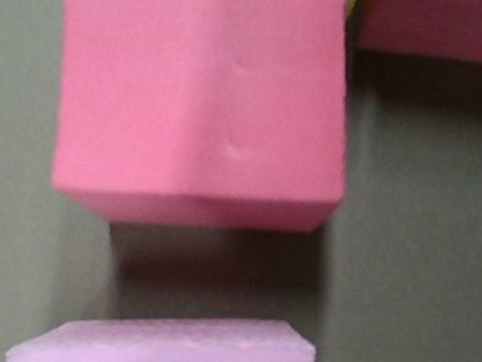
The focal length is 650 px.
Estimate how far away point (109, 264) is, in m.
0.19
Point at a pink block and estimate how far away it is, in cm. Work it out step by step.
Pixel: (202, 82)
Opposite edges: (64, 64), (344, 75)
Span in the image = √((344 − 64)² + (75 − 64)²) = 280 px
True span ≈ 5.7 cm
Depth = focal length × true span ÷ span in the image = 650 × 5.7 ÷ 280 = 13.2 cm
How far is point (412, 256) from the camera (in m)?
0.18
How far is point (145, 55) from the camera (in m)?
0.13
